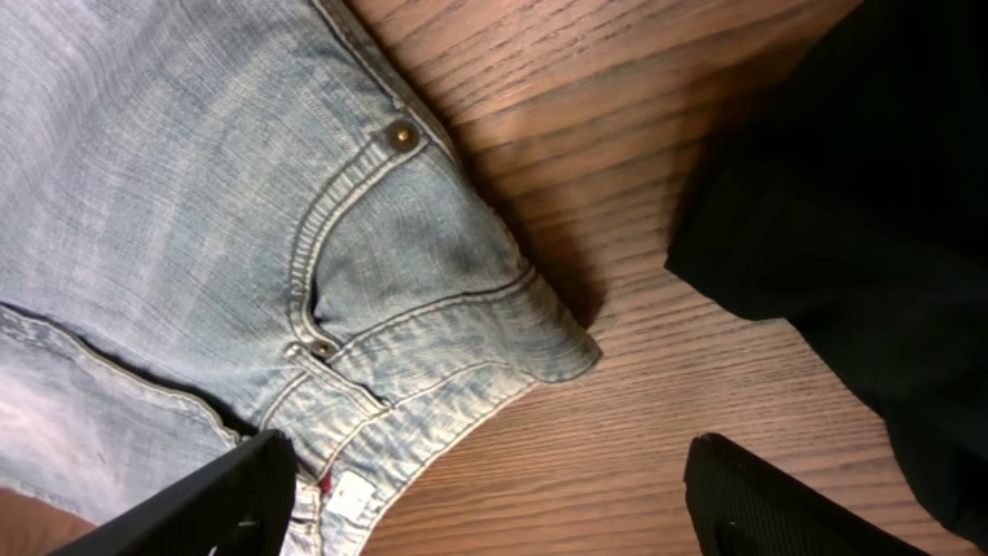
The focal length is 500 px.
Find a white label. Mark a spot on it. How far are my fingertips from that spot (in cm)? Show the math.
Where the fingertips would meet: at (488, 460), depth ~ 9.5 cm
White label: at (351, 488), depth ~ 25.3 cm
Forward = object depth - fingertip depth = 25.3 - 9.5 = 15.8 cm
Right of the fingertips ~ -7.0 cm
Down from the fingertips ~ 7.3 cm
Straight-line distance = sqrt(forward**2 + right**2 + down**2) = sqrt(15.8**2 + (-7.0)**2 + 7.3**2) = 18.8 cm
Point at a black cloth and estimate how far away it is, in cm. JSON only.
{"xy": [831, 237], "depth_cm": 12.3}
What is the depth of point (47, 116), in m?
0.189
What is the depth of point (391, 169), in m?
0.162
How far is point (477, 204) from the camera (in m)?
0.160
